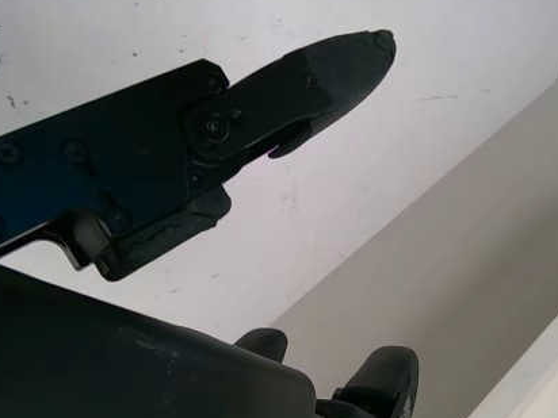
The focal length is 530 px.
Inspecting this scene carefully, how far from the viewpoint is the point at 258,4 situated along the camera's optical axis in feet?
1.23

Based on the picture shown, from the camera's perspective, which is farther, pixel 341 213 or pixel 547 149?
pixel 547 149

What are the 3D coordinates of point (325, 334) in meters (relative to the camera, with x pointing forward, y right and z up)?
(0.877, 0.078, -0.210)

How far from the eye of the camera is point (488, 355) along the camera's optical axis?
0.91 m

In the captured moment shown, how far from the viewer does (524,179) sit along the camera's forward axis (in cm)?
106.8

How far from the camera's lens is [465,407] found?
0.88 m

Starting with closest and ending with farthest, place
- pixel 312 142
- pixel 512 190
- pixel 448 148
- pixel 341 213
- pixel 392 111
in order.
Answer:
pixel 312 142, pixel 392 111, pixel 341 213, pixel 448 148, pixel 512 190

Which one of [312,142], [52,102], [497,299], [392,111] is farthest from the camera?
[497,299]

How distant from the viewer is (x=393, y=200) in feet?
2.46

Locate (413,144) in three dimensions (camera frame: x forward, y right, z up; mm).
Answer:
(690, 172, 82)

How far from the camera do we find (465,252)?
999 millimetres

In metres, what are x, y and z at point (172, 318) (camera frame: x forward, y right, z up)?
(0.526, -0.106, -0.110)

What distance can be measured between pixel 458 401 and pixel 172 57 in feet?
2.56

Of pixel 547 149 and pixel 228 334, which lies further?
pixel 547 149

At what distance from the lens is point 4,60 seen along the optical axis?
27.4 cm

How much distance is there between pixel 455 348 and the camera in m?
0.92

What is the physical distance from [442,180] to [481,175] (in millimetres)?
170

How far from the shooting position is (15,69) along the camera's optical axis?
0.28m

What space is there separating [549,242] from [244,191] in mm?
758

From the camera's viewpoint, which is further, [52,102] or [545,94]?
[545,94]

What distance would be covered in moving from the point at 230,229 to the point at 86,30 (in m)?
0.25

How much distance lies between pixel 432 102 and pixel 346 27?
0.780 ft

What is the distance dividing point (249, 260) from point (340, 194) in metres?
0.14
